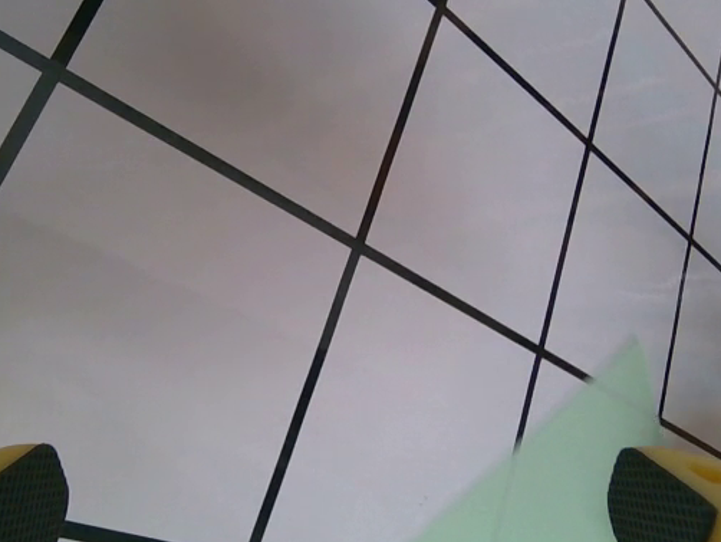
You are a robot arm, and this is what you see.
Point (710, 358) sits 32 cm from the camera.
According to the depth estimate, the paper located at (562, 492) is 24 cm from the camera.
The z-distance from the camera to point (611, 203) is 27 cm.
